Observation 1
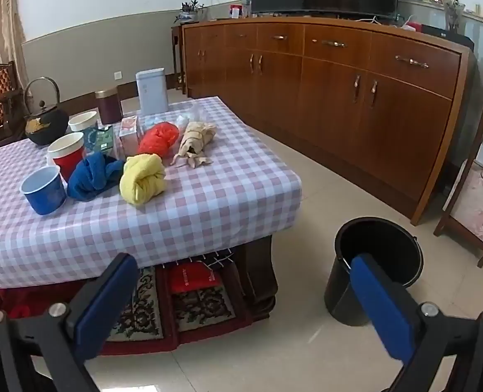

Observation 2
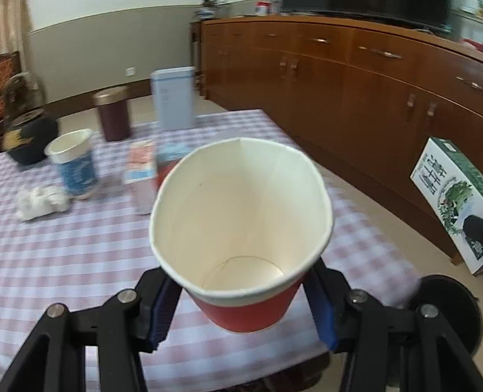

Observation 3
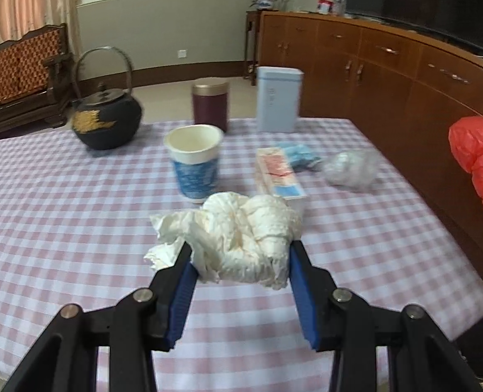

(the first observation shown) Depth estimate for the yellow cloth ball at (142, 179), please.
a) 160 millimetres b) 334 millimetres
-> b
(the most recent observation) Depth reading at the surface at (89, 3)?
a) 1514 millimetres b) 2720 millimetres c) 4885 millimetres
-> a
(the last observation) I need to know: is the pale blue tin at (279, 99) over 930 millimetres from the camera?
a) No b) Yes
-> a
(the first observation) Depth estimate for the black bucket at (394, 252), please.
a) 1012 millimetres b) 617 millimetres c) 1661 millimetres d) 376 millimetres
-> b
